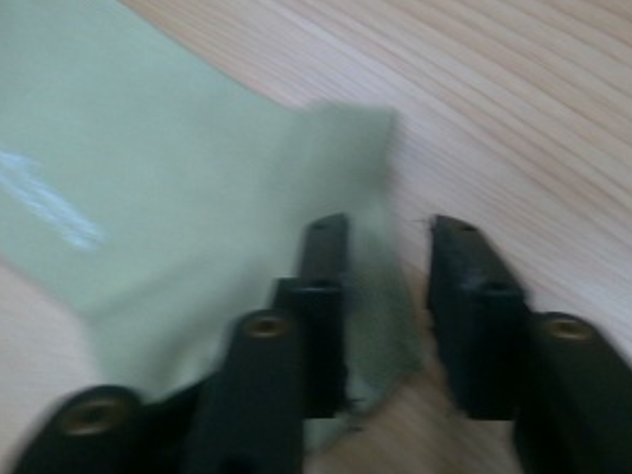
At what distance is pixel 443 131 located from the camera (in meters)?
0.131

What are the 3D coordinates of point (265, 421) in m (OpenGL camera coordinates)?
(-0.006, -0.021, -0.053)

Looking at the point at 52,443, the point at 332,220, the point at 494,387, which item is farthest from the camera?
the point at 332,220

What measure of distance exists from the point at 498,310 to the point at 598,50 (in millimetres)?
109

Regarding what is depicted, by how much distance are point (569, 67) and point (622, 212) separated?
47mm

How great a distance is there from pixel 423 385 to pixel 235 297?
0.164ft

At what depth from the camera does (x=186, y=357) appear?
0.098 metres

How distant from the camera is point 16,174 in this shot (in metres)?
0.121

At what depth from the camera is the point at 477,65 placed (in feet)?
0.446

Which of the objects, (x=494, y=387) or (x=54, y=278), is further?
(x=54, y=278)

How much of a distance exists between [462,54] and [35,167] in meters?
0.122

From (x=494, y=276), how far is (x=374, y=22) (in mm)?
102

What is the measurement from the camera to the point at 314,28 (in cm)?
14.5

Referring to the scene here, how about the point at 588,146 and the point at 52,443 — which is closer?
the point at 52,443

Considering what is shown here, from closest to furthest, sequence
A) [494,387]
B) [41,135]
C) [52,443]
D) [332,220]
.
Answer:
[52,443] < [494,387] < [332,220] < [41,135]

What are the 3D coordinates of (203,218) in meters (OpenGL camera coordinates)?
(-0.025, 0.004, -0.105)

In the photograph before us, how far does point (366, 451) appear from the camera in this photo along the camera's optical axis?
0.107 m

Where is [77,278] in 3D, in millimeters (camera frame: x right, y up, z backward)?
(-59, -10, -119)

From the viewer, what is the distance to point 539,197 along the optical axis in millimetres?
122

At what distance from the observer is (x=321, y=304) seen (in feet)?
0.242

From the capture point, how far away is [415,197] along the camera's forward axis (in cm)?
12.5

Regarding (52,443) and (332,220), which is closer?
(52,443)

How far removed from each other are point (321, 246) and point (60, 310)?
0.080 m
